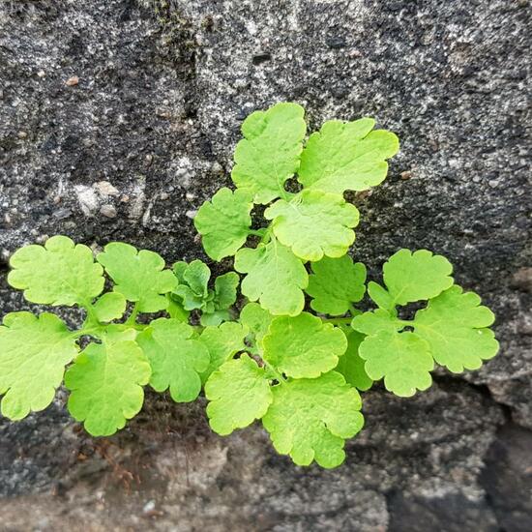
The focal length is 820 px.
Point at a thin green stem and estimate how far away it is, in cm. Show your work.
Pixel: (338, 319)
Edges: (321, 319), (352, 318)
Apparent span = √((352 − 321)² + (319 − 318)²) = 31 px
Actual span ≈ 1.2 cm
Depth = focal length × actual span / apparent span = 820 × 1.2 / 31 = 31.7 cm
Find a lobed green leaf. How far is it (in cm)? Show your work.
Pixel: (269, 151)
Edges: (253, 200), (287, 103)
Apparent span = √((287 − 253)² + (200 − 103)²) = 103 px
Actual span ≈ 3.7 cm
Depth = focal length × actual span / apparent span = 820 × 3.7 / 103 = 29.5 cm
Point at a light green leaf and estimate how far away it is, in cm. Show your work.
Pixel: (313, 419)
Edges: (272, 440), (359, 396)
Apparent span = √((359 − 272)² + (440 − 396)²) = 97 px
Actual span ≈ 3.6 cm
Depth = focal length × actual span / apparent span = 820 × 3.6 / 97 = 30.4 cm
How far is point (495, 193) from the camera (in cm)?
32.9
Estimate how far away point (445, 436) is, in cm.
39.9
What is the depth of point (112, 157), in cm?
32.9
